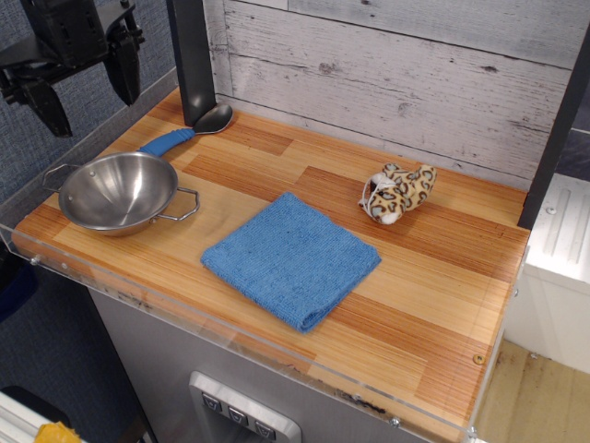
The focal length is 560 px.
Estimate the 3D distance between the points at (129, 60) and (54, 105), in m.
0.058
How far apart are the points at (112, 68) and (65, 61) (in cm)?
6.6
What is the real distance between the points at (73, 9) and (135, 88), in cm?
8.8
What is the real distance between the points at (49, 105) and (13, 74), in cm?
2.7
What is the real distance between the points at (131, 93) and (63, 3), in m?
0.095
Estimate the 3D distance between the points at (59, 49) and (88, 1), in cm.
3.3
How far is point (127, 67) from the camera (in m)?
0.386
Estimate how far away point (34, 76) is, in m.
0.350
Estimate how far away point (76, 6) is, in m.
0.317
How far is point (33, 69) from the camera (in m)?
0.361
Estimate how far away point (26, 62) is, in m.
0.338
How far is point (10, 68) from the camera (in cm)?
35.0
